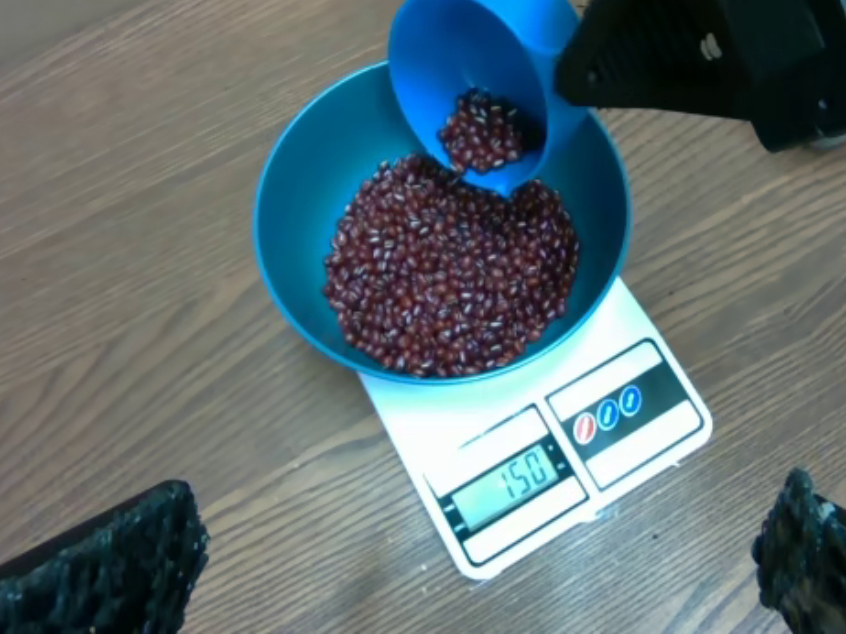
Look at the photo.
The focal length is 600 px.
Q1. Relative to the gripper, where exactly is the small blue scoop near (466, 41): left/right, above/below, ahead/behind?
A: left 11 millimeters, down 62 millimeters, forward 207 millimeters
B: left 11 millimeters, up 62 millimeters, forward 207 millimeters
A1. B

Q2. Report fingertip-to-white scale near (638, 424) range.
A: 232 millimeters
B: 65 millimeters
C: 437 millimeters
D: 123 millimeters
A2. A

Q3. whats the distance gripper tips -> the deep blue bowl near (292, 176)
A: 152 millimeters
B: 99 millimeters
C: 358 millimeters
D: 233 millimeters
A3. D

